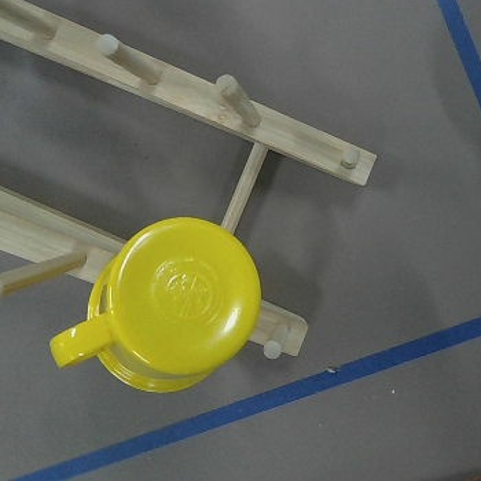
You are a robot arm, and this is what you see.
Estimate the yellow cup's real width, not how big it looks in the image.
About 6.4 centimeters
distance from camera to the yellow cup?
About 26.8 centimeters
